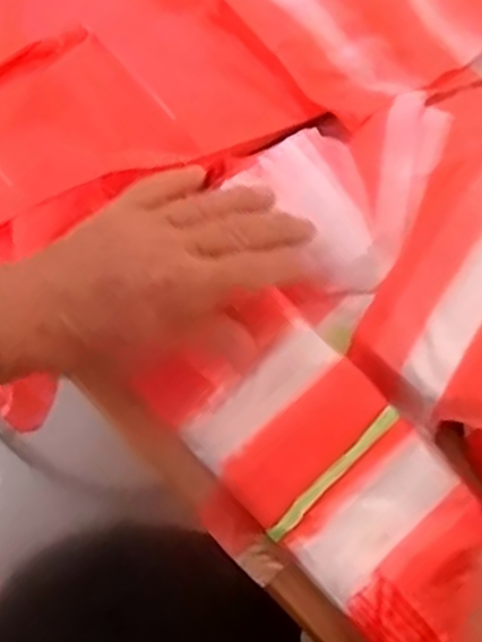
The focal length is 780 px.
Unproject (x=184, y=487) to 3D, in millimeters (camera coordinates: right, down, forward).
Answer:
(-29, 80, 397)

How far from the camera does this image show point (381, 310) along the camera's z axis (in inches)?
16.12

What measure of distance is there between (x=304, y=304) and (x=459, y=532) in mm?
128

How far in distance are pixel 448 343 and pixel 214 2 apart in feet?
0.869

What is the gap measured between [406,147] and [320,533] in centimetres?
20.4

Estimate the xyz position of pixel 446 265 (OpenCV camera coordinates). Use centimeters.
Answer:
(10.0, -3.0, 40.3)

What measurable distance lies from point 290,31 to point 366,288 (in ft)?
0.602

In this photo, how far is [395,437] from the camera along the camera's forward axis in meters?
0.392

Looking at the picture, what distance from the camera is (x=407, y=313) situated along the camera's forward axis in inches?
15.92

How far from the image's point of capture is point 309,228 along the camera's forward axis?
1.288ft

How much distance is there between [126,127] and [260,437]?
0.184 m

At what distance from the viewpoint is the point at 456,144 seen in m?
0.437

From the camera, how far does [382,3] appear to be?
1.697ft

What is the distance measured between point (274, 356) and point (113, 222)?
10.5cm

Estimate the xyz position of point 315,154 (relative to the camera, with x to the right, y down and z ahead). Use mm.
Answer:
(42, -97, 448)

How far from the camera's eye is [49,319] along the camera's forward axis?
1.026 feet

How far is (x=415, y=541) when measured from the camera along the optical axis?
37.1 centimetres

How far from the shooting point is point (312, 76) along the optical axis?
0.479 metres
